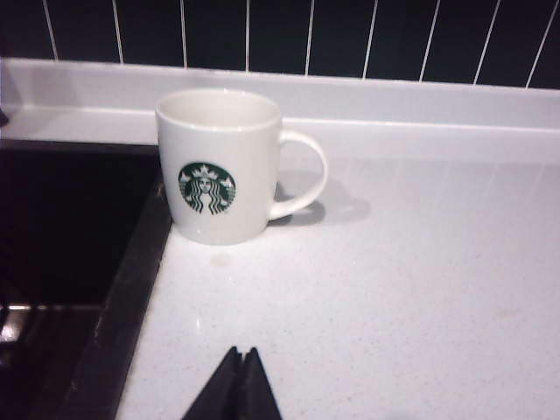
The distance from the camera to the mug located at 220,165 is 10.1 inches.
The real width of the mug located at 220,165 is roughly 4.4 inches.
